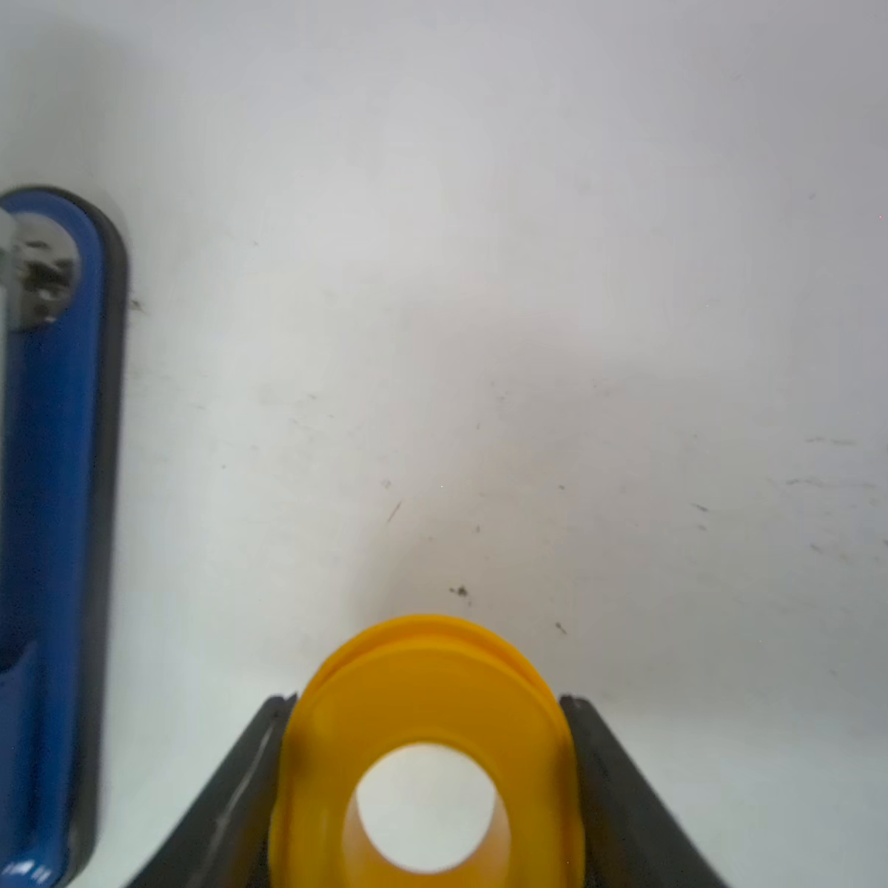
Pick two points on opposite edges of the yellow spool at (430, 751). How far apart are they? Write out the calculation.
Physical span ≈ 4.8 cm
Endpoints: (281, 751), (573, 751)
Span in the image = 573 - 281 = 292 px
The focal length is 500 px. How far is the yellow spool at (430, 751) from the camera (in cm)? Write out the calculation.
Depth = focal length * physical span / span in the image = 500 * 4.8 / 292 = 8.2 cm
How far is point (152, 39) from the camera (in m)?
0.140
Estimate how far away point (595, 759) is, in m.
0.076
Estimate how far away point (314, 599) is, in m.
0.123
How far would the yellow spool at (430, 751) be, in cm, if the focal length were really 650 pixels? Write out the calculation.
Depth = focal length * physical span / span in the image = 650 * 4.8 / 292 = 10.7 cm
